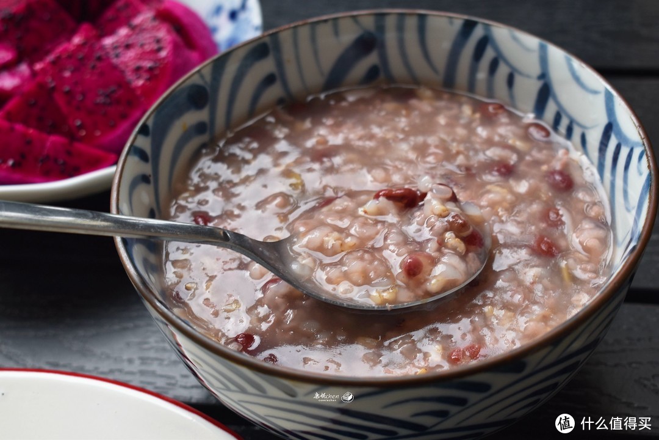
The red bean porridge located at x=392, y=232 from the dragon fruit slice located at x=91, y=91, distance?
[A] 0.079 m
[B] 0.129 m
B
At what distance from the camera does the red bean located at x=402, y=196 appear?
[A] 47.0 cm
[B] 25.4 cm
B
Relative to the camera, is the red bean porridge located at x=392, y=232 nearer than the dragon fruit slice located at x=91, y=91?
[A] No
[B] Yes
B
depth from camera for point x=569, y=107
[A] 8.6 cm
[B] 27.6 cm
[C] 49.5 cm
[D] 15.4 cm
B
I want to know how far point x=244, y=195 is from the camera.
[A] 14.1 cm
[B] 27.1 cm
B
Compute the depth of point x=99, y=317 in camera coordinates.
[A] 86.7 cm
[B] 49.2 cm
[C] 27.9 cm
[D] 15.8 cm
C
